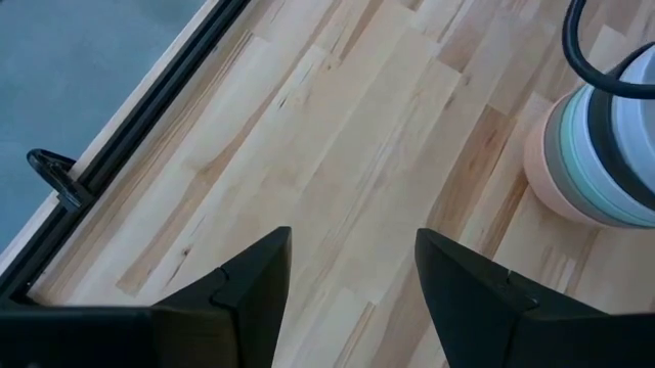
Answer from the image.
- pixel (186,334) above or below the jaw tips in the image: below
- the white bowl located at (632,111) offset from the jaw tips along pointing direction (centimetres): 15.5
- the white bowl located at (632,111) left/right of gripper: right
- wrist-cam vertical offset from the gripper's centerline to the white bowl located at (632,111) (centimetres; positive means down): -2.5
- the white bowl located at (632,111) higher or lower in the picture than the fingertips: higher
